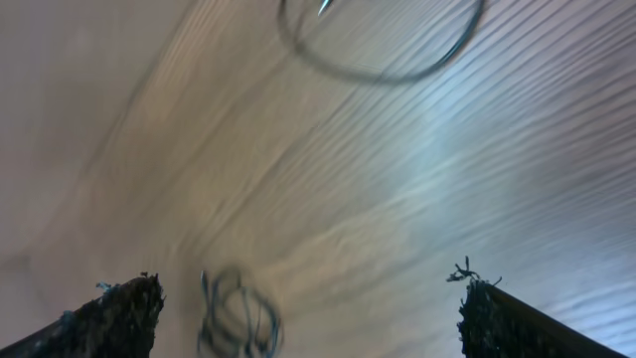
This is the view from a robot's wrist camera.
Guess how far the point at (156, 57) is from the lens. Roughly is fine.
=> 0.52 metres
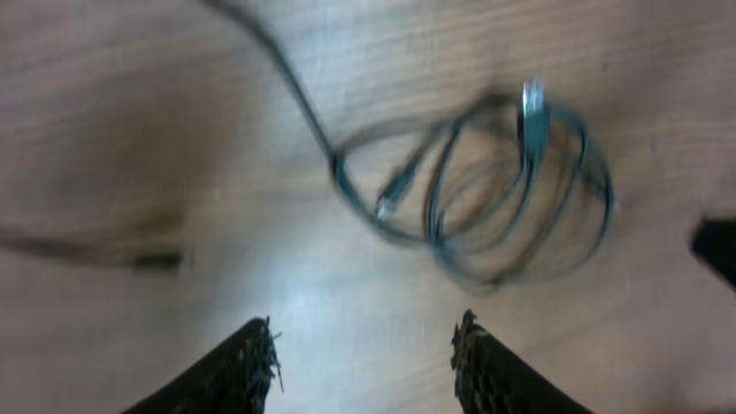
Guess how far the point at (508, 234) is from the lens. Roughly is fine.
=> 0.27 metres
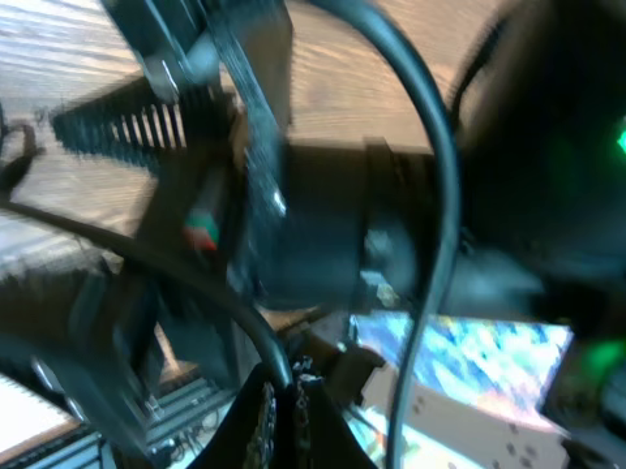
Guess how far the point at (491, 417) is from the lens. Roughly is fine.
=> 0.37 metres
